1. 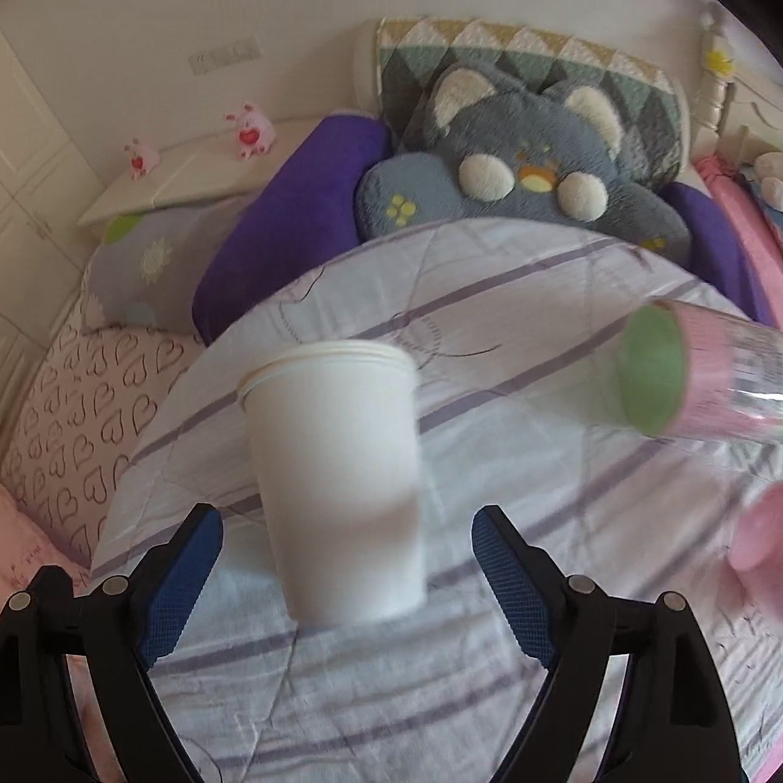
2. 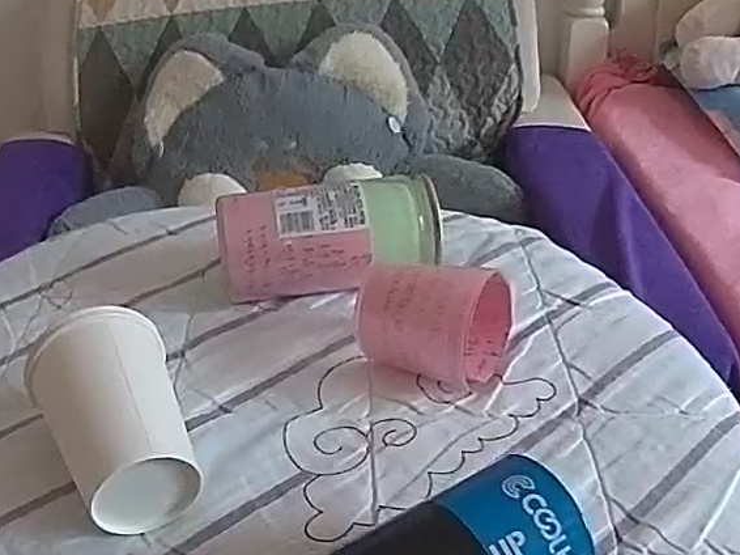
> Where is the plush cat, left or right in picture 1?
right
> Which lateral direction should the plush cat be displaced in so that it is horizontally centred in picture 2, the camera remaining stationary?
right
